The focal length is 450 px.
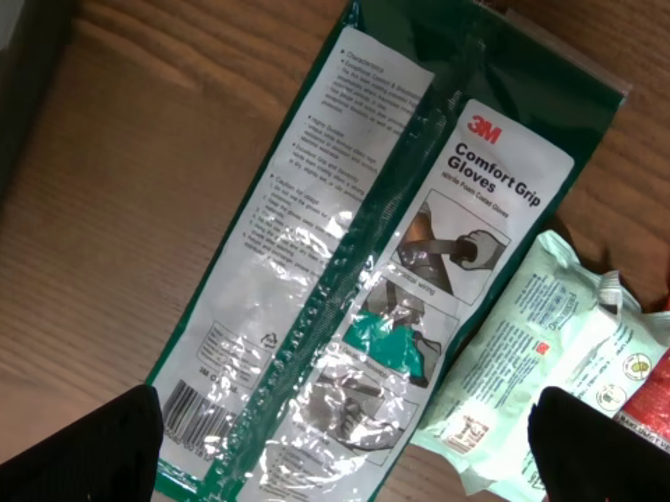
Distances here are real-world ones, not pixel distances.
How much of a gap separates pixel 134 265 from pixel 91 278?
0.026 meters

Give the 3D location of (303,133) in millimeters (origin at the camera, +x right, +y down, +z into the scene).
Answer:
(-15, -57, 221)

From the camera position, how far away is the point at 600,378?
0.690 feet

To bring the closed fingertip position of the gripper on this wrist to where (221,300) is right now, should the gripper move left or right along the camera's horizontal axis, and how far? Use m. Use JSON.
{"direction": "left", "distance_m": 0.058}

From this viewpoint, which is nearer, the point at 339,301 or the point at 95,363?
the point at 339,301

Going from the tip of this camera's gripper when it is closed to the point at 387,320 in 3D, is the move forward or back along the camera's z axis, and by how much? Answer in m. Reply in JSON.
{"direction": "forward", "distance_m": 0.126}

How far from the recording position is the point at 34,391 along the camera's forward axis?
25.6cm

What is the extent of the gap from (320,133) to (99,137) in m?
0.116

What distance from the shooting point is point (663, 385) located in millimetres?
209

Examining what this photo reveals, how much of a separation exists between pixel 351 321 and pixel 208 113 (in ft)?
0.418

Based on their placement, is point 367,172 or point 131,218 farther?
point 131,218

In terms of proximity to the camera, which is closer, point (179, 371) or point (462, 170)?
point (462, 170)

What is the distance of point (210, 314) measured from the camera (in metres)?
0.234

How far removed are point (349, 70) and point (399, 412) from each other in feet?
0.557

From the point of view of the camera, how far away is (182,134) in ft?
0.766

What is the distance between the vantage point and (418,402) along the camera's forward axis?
8.90 inches

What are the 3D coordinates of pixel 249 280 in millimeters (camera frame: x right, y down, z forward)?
(-43, 15, 229)

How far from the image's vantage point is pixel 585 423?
7.5 centimetres

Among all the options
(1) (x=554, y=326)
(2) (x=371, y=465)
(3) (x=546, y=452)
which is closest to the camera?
(3) (x=546, y=452)

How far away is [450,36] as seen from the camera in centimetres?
21.4

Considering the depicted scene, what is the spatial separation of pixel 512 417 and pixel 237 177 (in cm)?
18.2

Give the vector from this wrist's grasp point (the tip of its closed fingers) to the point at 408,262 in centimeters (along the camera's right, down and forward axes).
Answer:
(3.4, -2.8, 12.1)

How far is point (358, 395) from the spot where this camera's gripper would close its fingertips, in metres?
0.138

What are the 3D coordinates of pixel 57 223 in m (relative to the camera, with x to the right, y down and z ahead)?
(-0.148, -0.015, 0.243)

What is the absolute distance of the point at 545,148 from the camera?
21.4 cm

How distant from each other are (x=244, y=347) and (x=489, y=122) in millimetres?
163

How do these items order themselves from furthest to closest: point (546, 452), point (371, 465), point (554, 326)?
point (371, 465) → point (554, 326) → point (546, 452)
